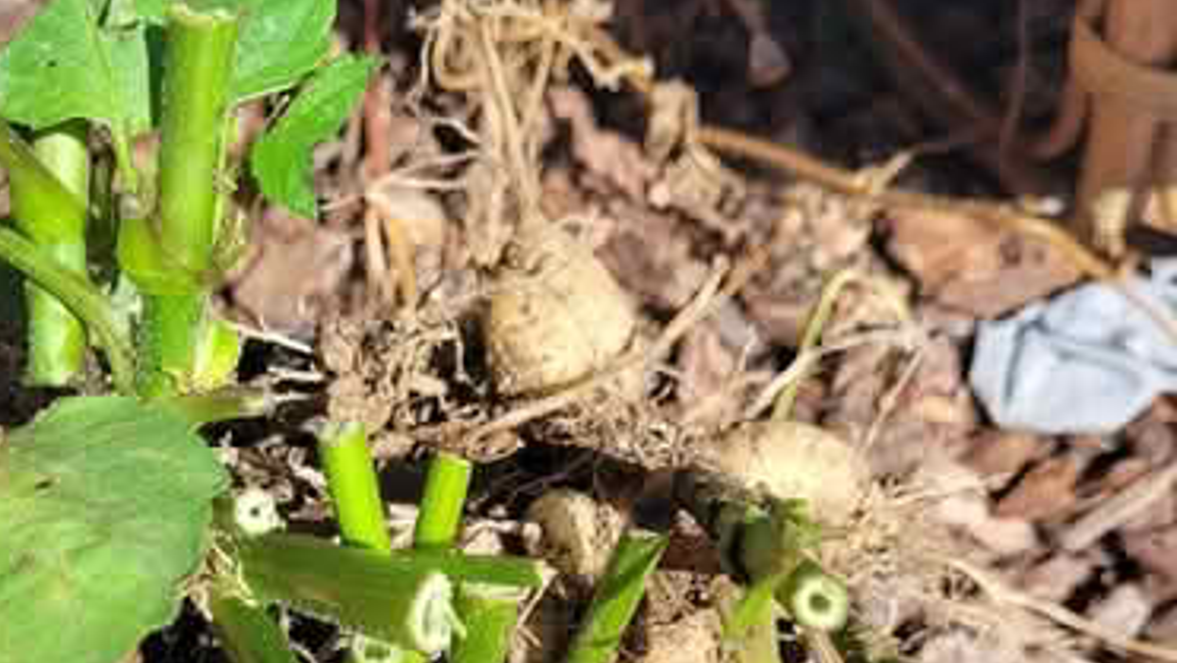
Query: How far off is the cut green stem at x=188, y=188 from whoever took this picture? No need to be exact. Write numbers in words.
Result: Sixty-six centimetres.
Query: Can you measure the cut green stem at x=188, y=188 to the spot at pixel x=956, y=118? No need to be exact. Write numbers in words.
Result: Forty-seven centimetres.
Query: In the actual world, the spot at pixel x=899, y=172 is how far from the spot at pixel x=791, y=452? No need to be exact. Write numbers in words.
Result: Thirty-two centimetres.
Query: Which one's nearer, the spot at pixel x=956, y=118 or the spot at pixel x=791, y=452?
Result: The spot at pixel x=791, y=452.
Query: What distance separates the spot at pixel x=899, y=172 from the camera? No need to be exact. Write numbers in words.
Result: One hundred three centimetres.
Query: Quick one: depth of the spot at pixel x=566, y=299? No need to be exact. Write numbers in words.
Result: Seventy-five centimetres.
